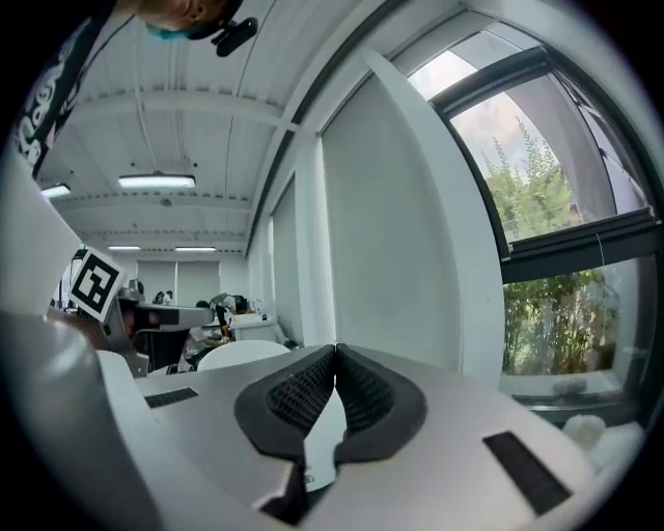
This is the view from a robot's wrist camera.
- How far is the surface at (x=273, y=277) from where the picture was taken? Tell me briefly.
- Roughly 2.57 m from the viewpoint.
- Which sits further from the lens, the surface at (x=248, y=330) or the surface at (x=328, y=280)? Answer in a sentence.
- My answer is the surface at (x=248, y=330).
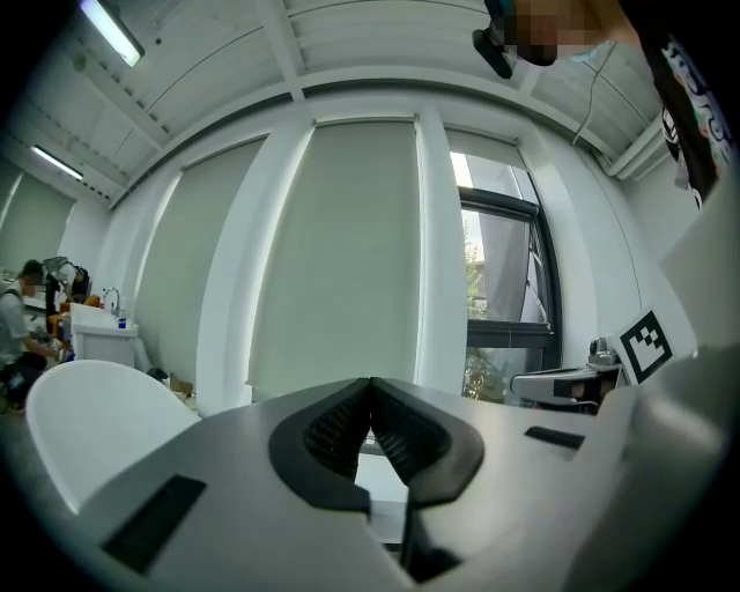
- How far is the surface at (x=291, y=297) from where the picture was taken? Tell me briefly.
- Roughly 0.82 m from the viewpoint.
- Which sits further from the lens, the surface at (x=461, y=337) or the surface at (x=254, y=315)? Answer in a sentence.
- My answer is the surface at (x=254, y=315).
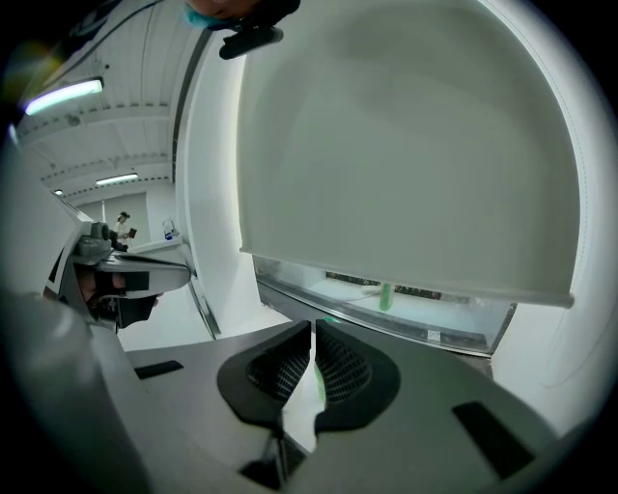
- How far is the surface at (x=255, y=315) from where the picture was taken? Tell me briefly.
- Roughly 0.60 m from the viewpoint.
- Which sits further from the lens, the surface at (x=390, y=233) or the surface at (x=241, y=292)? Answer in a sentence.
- My answer is the surface at (x=241, y=292).
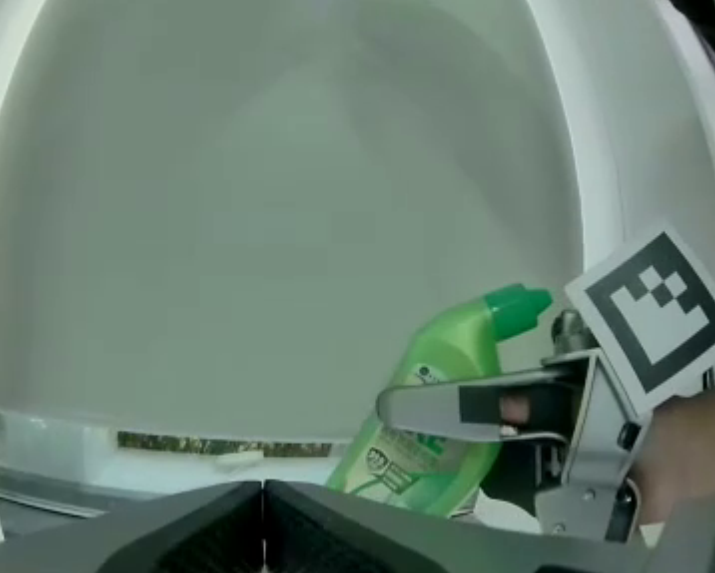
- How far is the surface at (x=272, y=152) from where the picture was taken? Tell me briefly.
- Roughly 0.28 m from the viewpoint.
